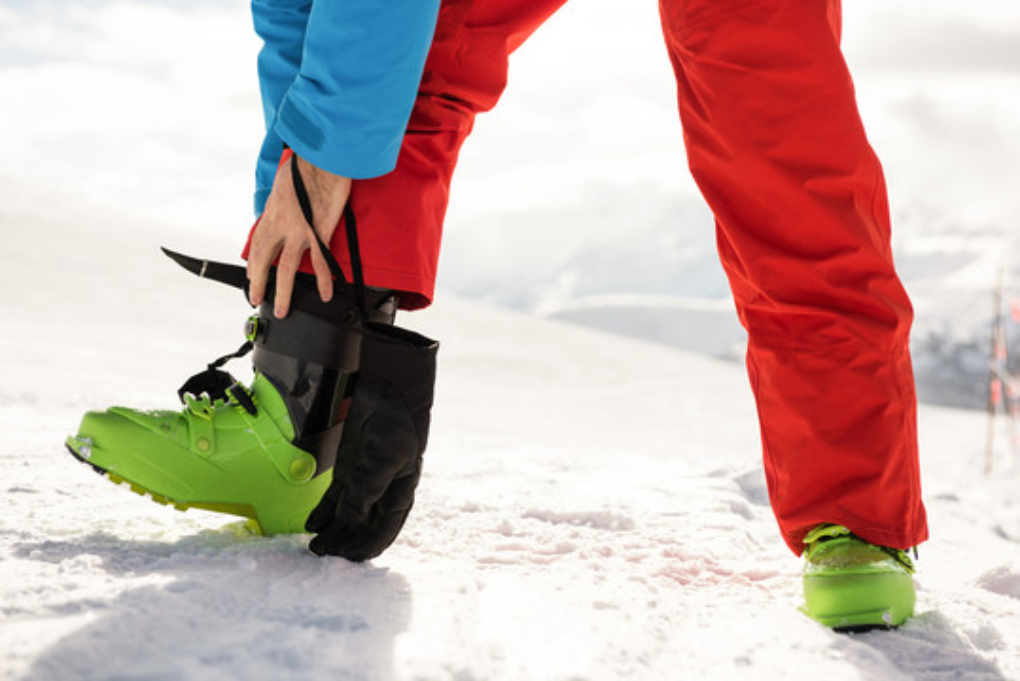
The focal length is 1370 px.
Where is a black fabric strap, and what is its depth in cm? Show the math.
Position in the image: (322, 244)
Edge pixels: (290, 159), (366, 311)
Span in the image = √((366 − 290)² + (311 − 159)²) = 170 px
Physical span ≈ 17.6 cm
Distance = focal length × physical span ÷ span in the image = 1370 × 17.6 ÷ 170 = 141.8 cm
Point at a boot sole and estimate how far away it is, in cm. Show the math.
Position in the image: (165, 500)
Edge pixels: (65, 445), (263, 532)
Span in the image = √((263 − 65)² + (532 − 445)²) = 216 px
Physical span ≈ 24.6 cm
Distance = focal length × physical span ÷ span in the image = 1370 × 24.6 ÷ 216 = 156.0 cm
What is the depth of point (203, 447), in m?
1.50
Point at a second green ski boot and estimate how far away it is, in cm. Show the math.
Position in the image: (856, 581)
Edge pixels: (805, 553), (913, 613)
Span in the image = √((913 − 805)² + (613 − 553)²) = 124 px
Physical span ≈ 12.6 cm
Distance = focal length × physical span ÷ span in the image = 1370 × 12.6 ÷ 124 = 139.2 cm
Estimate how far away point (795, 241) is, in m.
1.47
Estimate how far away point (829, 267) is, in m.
1.45
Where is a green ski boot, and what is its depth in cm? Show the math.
Position in the image: (248, 422)
Edge pixels: (135, 490), (392, 305)
Span in the image = √((392 − 135)² + (490 − 305)²) = 317 px
Physical span ≈ 34.7 cm
Distance = focal length × physical span ÷ span in the image = 1370 × 34.7 ÷ 317 = 150.0 cm
